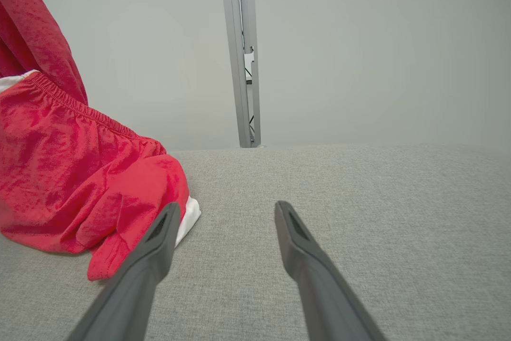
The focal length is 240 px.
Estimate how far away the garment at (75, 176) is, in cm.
25.0
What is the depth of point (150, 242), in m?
0.083
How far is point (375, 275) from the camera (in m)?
0.179
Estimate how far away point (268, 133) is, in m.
0.696
